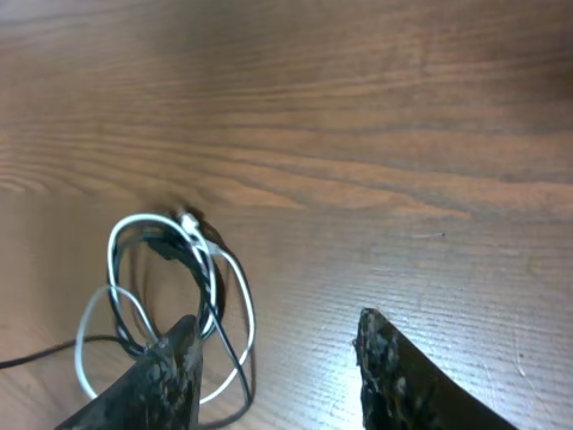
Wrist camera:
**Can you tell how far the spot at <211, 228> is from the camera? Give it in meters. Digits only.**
0.320

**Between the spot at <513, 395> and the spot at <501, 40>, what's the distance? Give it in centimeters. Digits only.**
19.3

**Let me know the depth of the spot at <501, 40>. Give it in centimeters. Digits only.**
21.5

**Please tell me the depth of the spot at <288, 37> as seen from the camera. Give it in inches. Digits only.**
11.2

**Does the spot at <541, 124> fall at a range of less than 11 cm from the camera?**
No

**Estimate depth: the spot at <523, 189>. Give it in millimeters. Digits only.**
210

